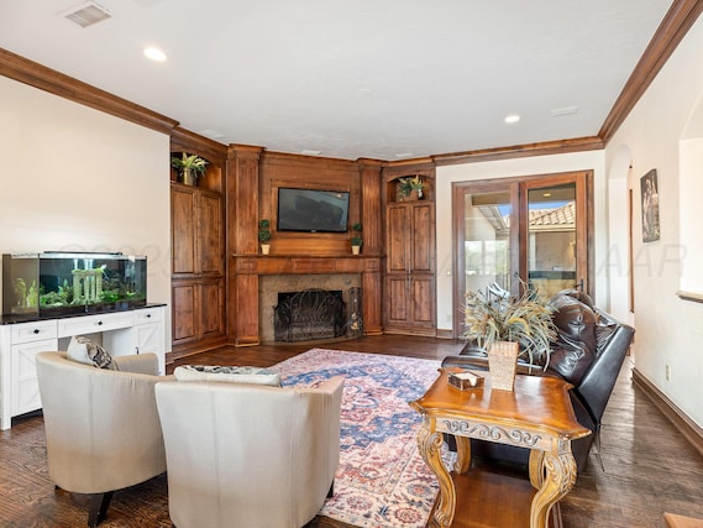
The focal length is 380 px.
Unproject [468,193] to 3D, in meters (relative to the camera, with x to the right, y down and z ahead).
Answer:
(1.99, -1.19, 6.28)

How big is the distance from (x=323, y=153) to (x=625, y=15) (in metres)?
4.37

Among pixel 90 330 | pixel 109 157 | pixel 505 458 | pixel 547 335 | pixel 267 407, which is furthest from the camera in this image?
pixel 109 157

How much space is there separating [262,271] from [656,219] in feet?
16.3

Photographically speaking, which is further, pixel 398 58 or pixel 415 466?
pixel 398 58

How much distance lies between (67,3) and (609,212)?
620cm

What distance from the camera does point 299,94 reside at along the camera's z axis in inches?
159

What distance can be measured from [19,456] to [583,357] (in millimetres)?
3636

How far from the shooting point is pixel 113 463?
6.28 feet

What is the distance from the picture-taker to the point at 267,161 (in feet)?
20.3

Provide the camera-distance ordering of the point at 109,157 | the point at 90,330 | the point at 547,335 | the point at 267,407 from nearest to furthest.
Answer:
the point at 267,407 < the point at 547,335 < the point at 90,330 < the point at 109,157

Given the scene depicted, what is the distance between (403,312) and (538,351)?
182 inches

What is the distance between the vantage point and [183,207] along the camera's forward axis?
17.3 ft

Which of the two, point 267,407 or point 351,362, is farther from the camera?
point 351,362

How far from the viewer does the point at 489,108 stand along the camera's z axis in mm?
4331

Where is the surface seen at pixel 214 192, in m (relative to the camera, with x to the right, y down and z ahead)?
(-2.07, -1.09, 5.84)

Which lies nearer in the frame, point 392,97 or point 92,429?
point 92,429

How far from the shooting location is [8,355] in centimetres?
301

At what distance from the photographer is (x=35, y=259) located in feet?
10.8

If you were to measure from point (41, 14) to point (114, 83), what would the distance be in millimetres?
1050

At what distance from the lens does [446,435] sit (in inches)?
96.4

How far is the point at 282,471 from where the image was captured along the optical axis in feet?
5.14

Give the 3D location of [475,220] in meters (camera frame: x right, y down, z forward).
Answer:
(2.10, -0.73, 6.29)
